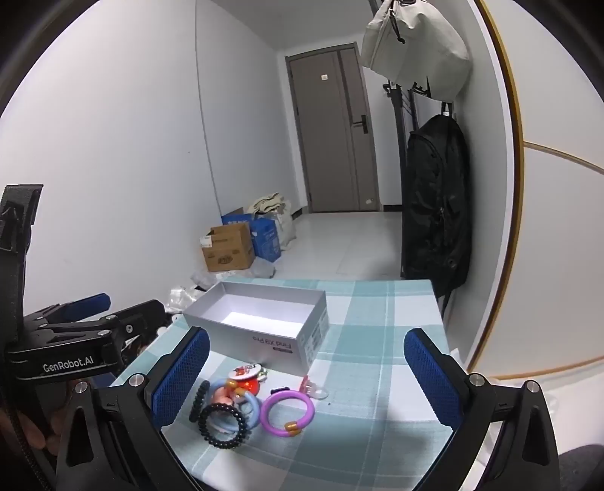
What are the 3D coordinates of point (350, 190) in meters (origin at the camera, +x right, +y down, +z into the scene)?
(0.483, -0.805, 2.506)

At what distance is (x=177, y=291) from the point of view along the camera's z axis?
1.052 meters

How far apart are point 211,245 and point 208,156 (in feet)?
1.980

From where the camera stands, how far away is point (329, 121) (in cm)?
222.2

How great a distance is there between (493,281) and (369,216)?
212.3 centimetres

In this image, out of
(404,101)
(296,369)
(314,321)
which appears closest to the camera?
(296,369)

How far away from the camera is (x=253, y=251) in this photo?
1409 mm

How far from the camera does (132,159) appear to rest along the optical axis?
0.792 metres

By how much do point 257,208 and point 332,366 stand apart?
4.769ft

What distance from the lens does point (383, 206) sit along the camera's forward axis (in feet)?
8.066

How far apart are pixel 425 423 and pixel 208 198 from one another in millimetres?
1497

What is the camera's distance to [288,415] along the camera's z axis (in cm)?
19.8

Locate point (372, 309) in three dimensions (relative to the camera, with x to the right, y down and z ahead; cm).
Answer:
(9.9, 7.4, 34.5)

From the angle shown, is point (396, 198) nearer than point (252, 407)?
No

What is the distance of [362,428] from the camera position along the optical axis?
0.568 ft

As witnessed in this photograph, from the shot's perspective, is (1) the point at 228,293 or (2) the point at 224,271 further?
(2) the point at 224,271

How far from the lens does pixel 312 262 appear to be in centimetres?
152.5

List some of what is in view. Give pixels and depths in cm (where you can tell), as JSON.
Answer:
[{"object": "small pink-and-white charm", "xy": [312, 387], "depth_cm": 22.0}, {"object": "worktop", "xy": [378, 340], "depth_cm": 28.2}, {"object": "pale blue ring", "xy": [249, 410]}, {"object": "white round badge", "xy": [245, 371], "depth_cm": 24.3}, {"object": "purple bangle", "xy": [288, 412]}]
